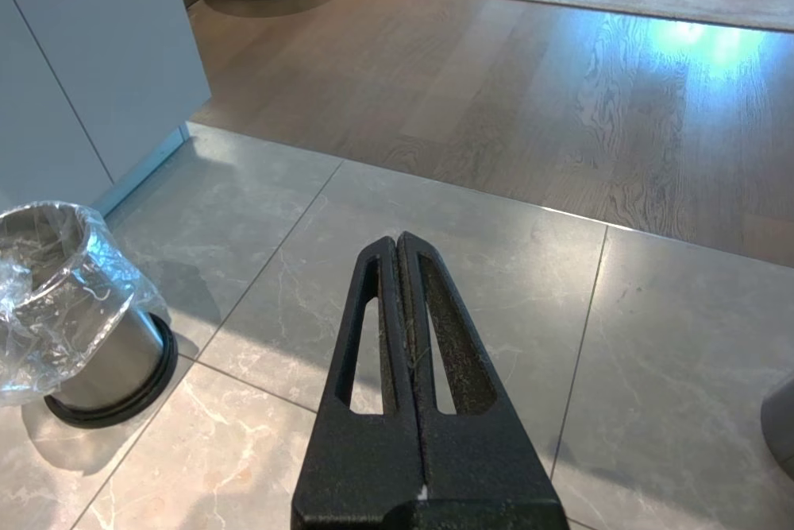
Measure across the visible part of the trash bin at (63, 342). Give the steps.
Physical size ≈ 35.2 cm
Opposite edges: (25, 205), (88, 427)
Size in pixels = sqrt((88 - 25)^2 + (427 - 205)^2) = 231 px
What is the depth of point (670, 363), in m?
0.81
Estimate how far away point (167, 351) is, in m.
0.86
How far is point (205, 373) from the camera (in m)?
0.86
